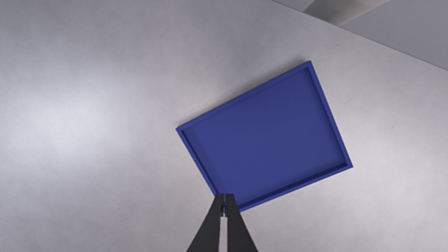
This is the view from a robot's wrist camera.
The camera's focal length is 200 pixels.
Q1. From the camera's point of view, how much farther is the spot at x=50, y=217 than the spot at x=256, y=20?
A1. 11.3 centimeters.

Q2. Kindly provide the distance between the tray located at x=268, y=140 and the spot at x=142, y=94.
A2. Roughly 22.9 centimeters in a straight line.

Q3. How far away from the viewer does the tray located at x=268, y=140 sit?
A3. The depth is 33.8 centimeters.

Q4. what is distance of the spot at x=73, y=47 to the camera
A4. That's 32.2 centimeters.

